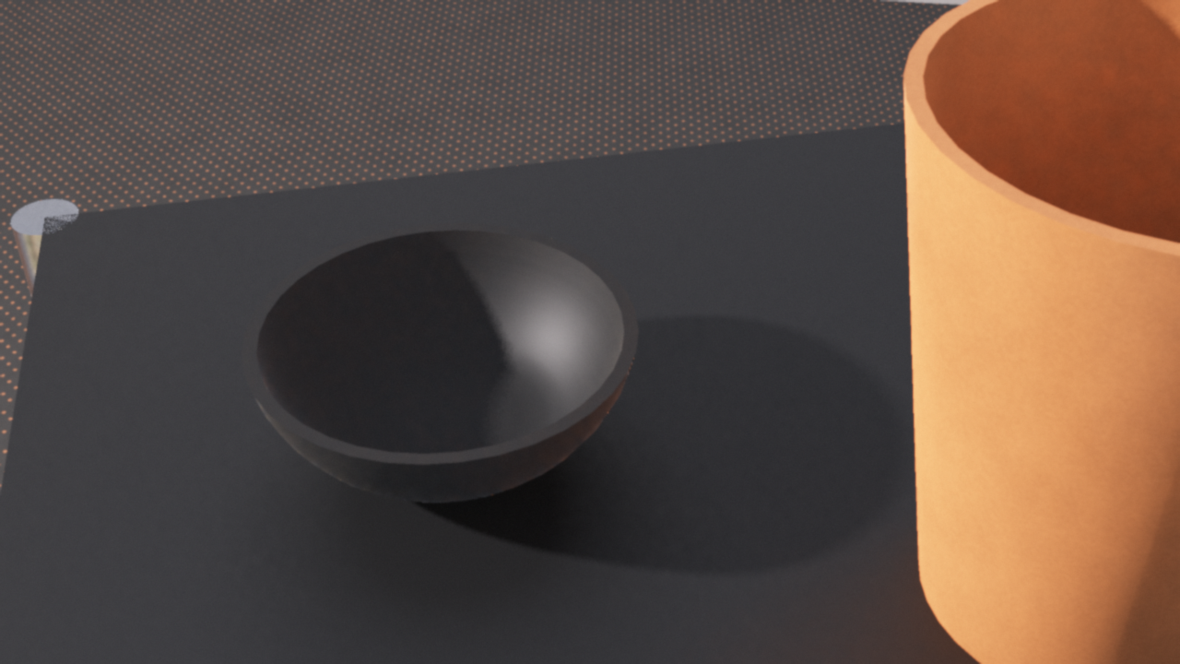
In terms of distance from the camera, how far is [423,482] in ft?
1.00

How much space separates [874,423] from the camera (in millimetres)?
350

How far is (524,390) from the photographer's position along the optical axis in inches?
13.97

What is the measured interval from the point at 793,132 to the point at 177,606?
2.21 meters

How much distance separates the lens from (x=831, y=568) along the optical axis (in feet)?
1.04

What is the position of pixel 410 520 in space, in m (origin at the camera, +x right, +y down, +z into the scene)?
(-0.037, 0.039, 0.329)

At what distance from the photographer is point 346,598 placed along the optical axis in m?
0.31

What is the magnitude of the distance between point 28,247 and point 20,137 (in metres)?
2.20

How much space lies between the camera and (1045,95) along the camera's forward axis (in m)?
0.29

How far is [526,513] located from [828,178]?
5.86 inches

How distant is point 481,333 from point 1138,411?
0.17 meters

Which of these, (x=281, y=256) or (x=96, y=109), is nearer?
(x=281, y=256)

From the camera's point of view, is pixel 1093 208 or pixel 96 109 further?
pixel 96 109

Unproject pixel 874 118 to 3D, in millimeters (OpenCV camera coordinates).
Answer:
(439, -330, 2482)

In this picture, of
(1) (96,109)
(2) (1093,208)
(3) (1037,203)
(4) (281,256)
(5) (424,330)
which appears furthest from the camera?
(1) (96,109)

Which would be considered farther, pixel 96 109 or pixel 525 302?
pixel 96 109

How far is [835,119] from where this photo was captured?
2.48 meters

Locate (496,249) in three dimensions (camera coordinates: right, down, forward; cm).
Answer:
(-2.1, -1.9, 36.3)

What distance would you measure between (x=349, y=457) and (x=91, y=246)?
142 mm

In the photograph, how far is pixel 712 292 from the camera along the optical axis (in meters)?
0.39

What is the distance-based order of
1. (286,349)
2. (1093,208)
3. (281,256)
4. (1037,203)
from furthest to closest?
(281,256) → (286,349) → (1093,208) → (1037,203)

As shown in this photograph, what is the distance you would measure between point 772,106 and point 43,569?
2268 mm

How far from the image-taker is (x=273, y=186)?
92.63 inches
